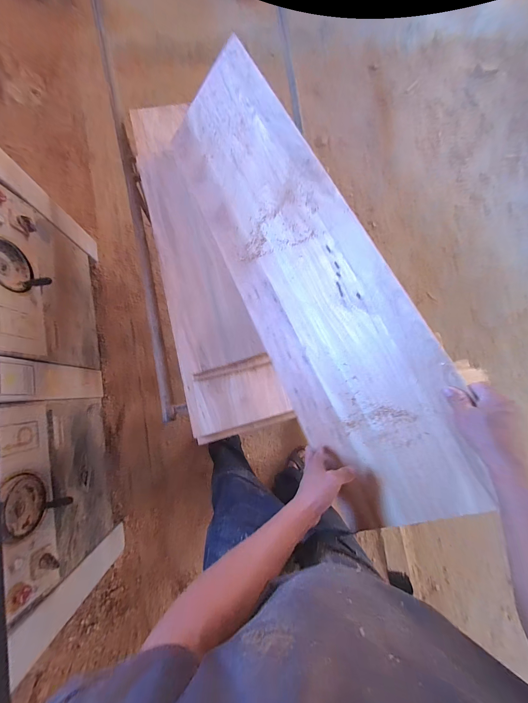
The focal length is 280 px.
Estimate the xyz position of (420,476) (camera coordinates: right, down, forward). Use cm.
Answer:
(27.4, 21.9, 47.9)

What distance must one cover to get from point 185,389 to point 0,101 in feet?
6.48

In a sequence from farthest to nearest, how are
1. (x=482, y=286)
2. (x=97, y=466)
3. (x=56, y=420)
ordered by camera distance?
(x=482, y=286) > (x=97, y=466) > (x=56, y=420)

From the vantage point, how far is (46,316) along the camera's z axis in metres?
0.93

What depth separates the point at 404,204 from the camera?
58.66 inches

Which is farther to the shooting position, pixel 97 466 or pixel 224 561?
pixel 97 466

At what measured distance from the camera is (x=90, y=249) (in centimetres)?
133.9

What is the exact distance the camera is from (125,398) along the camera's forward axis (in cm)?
130.9

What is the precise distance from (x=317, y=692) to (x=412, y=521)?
37.3 centimetres

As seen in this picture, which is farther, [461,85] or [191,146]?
[461,85]

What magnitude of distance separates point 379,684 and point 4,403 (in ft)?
3.17

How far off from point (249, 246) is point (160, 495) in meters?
1.17

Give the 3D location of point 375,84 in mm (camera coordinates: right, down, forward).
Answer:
(640, -1529, 1613)

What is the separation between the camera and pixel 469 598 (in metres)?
1.21

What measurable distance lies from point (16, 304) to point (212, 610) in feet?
3.08

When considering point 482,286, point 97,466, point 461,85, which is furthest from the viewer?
point 461,85

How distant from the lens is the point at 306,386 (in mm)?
612

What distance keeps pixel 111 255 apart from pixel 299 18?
160.1cm

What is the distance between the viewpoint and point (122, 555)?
1211 millimetres

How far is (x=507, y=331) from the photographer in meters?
1.43

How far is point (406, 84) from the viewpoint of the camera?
161.8 centimetres

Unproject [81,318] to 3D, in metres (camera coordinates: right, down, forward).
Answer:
(-0.756, -0.133, 1.148)
